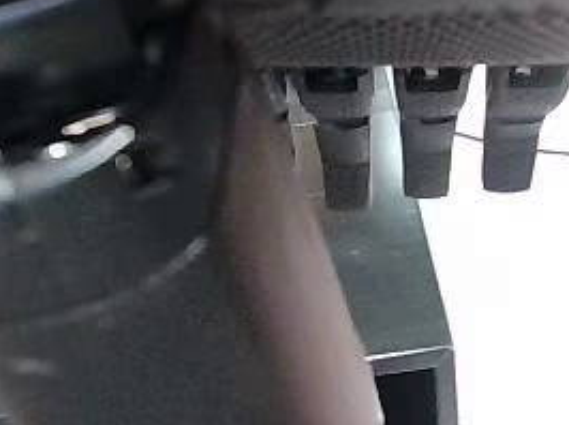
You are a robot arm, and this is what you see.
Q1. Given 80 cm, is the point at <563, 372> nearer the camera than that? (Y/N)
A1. Y

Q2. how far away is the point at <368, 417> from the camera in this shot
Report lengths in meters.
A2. 0.083 m

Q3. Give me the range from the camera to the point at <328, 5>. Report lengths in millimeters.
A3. 61 mm

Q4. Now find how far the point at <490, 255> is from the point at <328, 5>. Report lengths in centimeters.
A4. 78.1 cm

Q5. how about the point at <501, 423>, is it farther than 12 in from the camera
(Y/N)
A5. Y

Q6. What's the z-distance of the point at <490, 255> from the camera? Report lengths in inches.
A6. 31.2 in

